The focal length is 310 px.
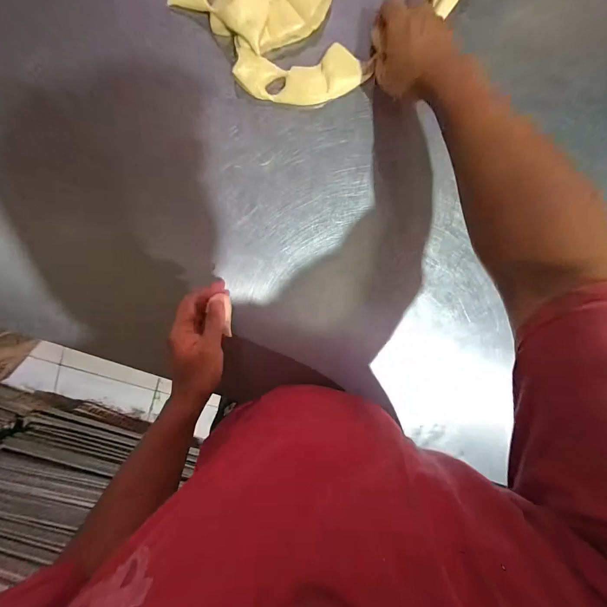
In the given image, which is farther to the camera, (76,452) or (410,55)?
(76,452)

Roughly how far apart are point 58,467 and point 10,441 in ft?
0.57

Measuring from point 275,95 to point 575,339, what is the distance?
413mm

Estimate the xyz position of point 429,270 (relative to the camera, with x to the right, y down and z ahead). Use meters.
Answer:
(0.184, -0.048, 0.454)

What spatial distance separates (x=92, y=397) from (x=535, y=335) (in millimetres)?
1606

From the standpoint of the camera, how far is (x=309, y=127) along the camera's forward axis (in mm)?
416

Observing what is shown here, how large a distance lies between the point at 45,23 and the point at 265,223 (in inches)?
13.36

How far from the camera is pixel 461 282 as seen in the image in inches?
17.75

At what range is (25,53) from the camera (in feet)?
1.19

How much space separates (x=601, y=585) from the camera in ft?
0.43

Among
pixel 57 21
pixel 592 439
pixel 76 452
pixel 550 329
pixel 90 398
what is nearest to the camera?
pixel 592 439

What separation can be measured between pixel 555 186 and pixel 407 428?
14.66 inches

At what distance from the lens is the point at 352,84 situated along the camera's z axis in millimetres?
400

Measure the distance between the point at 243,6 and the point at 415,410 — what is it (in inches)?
22.73

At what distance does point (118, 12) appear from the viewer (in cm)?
39.5

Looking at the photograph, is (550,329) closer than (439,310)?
Yes

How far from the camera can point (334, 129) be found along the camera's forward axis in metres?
0.42

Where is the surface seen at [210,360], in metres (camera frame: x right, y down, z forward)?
(-0.105, 0.064, 0.350)

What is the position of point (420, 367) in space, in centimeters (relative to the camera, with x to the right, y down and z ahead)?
(17.8, 9.7, 47.3)

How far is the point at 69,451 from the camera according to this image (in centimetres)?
110.6

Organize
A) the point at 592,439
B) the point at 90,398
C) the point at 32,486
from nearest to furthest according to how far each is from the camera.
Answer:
the point at 592,439
the point at 32,486
the point at 90,398

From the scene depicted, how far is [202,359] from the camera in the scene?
34.5cm

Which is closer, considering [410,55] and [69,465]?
[410,55]
